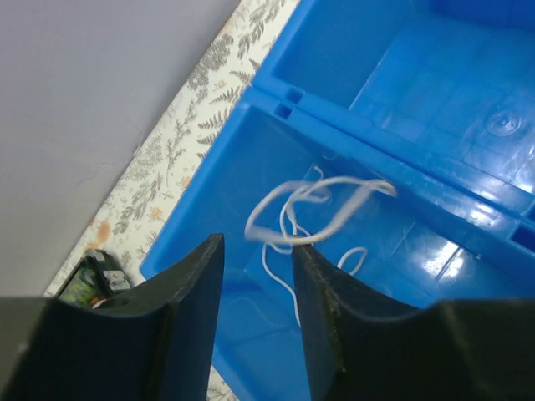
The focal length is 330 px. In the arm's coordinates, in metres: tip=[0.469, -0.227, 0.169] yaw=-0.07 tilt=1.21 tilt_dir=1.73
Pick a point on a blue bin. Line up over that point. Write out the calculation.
Blue bin: pixel (439, 244)
Spot straight below the gripper: (349, 265)
Offset right in the picture ≈ 0.066 m
Offset up in the picture ≈ 0.012 m
Picture right, in the arm's axes = (cos(yaw), sin(yaw)) = (cos(-0.07), sin(-0.07)) = (0.998, -0.070)
Picture up, in the arm's axes = (-sin(yaw), cos(yaw)) = (0.070, 0.998)
Move = offset right × picture right + offset up × picture up = 0.066 × (0.998, -0.070) + 0.012 × (0.070, 0.998) = (0.067, 0.007) m
New position = tip + move = (0.469, -0.227) + (0.067, 0.007) = (0.536, -0.220) m
Distance to move = √(0.067² + 0.007²) = 0.067 m
Lined up before moving (within 0.02 m)? 0.067 ≥ 0.02, so no
